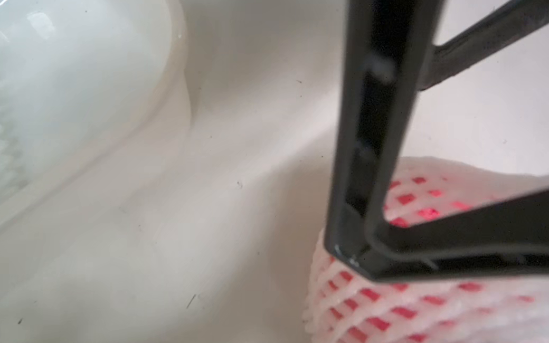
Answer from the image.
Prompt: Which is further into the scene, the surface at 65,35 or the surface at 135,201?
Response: surface at 65,35

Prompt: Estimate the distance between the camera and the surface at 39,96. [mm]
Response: 196

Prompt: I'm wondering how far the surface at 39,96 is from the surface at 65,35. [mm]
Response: 37

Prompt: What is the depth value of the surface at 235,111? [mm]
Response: 196

